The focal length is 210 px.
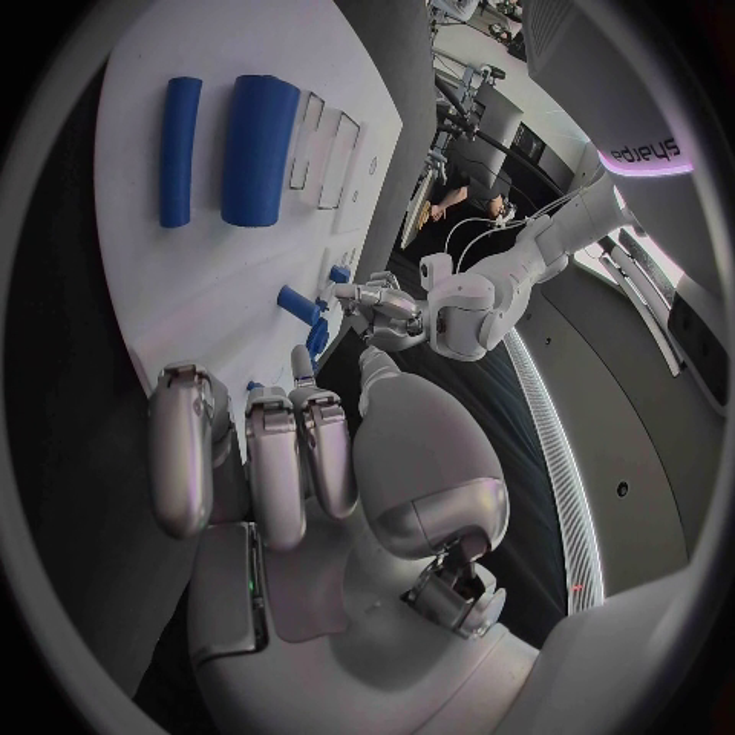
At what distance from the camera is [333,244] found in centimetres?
24.3

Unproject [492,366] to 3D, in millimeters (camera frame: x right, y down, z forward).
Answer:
(1140, -2, 1604)

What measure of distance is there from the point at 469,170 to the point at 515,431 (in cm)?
145.5

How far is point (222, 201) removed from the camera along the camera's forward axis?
7.8 cm

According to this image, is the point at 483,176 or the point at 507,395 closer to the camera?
the point at 483,176

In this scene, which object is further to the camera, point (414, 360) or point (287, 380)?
point (414, 360)

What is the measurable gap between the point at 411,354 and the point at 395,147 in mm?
972

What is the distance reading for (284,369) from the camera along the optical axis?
26.5 centimetres

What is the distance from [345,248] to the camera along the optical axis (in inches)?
11.20

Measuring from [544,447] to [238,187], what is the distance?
175.5cm

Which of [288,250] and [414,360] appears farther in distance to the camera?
[414,360]

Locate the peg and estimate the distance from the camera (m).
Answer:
(297,303), 0.163 m

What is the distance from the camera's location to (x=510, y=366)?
179.9 centimetres

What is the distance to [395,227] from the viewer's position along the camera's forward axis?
616 millimetres

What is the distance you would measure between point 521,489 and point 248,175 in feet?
4.25

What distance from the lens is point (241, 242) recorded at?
4.43 inches

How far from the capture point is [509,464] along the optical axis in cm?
90.3

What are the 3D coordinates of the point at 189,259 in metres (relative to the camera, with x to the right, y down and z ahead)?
(-0.093, -0.046, 0.081)
